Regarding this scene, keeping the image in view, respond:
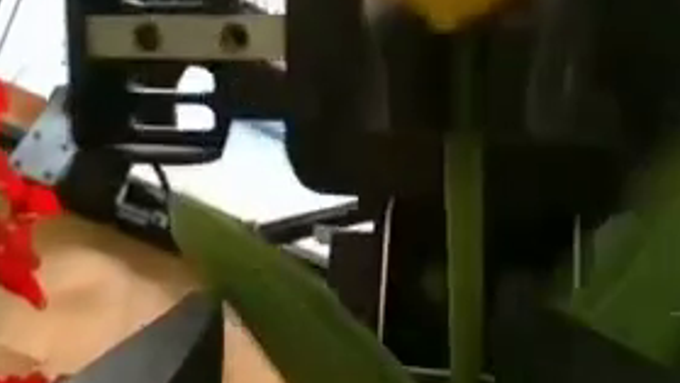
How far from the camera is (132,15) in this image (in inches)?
6.73

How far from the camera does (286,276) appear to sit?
0.113 meters

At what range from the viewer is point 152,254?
759mm

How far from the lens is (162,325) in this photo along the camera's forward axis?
0.293ft

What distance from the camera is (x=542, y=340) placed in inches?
3.49

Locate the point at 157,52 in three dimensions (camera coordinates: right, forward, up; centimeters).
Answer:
(-4.0, 17.0, 3.0)

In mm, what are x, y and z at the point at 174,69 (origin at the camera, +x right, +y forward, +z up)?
(-38, 176, 28)

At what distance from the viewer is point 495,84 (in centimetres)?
9.4

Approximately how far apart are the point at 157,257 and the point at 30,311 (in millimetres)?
154

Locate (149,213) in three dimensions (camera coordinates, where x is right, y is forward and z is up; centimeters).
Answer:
(-19.0, 77.1, -2.2)

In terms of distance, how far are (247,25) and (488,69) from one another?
0.085 meters

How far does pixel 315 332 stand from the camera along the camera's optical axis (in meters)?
0.113

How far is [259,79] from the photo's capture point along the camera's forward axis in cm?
17.6

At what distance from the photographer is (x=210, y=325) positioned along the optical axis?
0.095 m

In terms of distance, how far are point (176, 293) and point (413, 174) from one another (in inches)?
24.42
